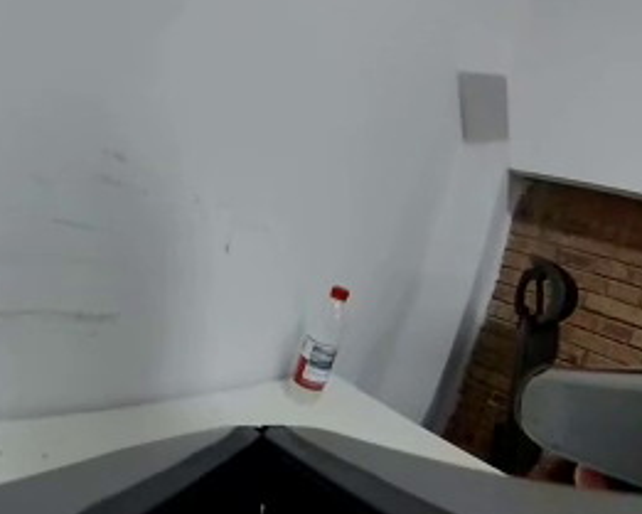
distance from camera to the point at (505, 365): 1.230 m
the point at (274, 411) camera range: 0.624 m
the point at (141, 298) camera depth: 0.471 m
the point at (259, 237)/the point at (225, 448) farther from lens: The point at (259, 237)
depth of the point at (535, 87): 1.089 m
